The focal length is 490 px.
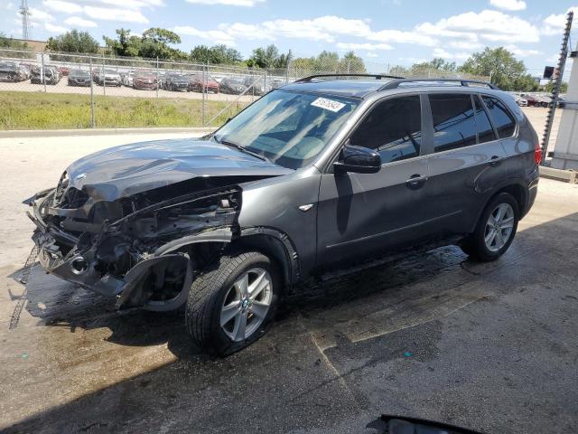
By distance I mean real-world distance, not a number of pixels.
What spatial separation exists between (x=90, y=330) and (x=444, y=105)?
11.9ft

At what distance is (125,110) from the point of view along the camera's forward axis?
66.2 feet

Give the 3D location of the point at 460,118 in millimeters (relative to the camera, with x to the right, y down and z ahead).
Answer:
(1645, -942, 4719)

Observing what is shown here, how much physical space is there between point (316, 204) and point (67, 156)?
851 cm

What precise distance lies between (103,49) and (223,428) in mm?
68174

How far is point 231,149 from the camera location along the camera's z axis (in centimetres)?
419

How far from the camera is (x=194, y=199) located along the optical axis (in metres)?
3.32

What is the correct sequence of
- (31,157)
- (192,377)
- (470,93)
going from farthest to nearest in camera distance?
(31,157), (470,93), (192,377)

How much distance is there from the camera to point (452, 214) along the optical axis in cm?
470

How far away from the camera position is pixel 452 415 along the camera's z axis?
2.93 metres

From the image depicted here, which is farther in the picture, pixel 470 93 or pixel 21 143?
pixel 21 143

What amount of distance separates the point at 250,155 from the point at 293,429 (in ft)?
6.98

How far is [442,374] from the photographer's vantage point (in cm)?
336

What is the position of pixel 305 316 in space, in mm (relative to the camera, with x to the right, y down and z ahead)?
(138, 819, 4066)

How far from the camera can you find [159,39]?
69250mm

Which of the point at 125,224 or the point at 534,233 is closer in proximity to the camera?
the point at 125,224

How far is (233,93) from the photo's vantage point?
81.1 feet

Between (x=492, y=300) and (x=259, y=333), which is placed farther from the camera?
(x=492, y=300)

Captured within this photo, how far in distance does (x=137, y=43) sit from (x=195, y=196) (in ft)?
205

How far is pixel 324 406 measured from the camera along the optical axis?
296cm

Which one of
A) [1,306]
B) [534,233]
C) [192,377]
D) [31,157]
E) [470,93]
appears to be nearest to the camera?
[192,377]

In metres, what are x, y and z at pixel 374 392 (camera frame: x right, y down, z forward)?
(0.54, 1.11, 3.12)

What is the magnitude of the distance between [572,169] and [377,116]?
9091 mm
